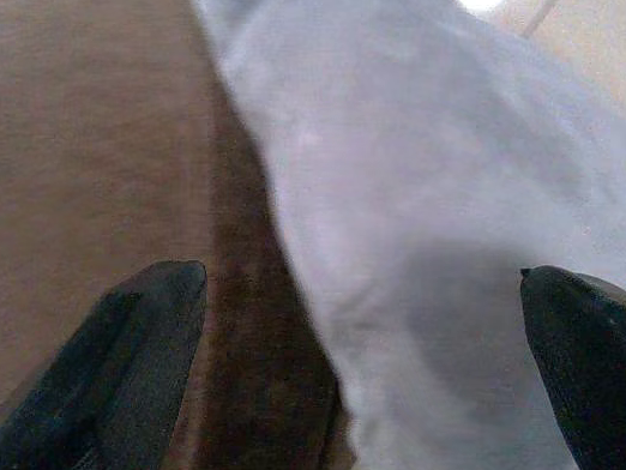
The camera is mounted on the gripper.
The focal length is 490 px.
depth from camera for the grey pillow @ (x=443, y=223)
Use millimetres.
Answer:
128
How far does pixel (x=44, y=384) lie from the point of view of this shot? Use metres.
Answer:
0.065
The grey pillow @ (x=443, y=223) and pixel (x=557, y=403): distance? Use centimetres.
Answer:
5.2
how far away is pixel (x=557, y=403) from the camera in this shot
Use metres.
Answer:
0.090
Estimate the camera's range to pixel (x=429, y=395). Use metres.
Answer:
0.124
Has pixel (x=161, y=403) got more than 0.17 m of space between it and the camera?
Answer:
No
